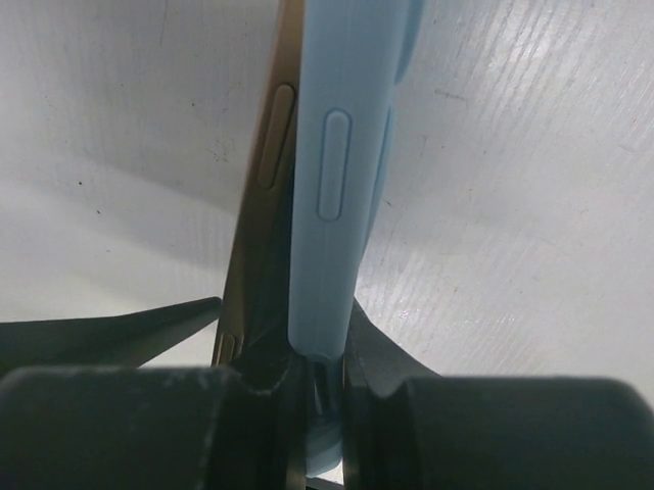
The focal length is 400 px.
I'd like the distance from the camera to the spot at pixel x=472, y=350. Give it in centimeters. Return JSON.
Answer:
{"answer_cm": 18.5}
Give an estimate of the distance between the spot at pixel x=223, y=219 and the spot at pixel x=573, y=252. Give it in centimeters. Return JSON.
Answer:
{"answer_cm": 13.8}
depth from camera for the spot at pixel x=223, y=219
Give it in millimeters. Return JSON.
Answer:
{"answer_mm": 169}
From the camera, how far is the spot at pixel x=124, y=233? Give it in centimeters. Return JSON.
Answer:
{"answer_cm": 18.4}
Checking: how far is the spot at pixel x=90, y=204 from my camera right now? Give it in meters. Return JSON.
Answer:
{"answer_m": 0.178}
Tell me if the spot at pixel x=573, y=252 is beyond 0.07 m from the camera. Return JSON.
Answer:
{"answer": true}
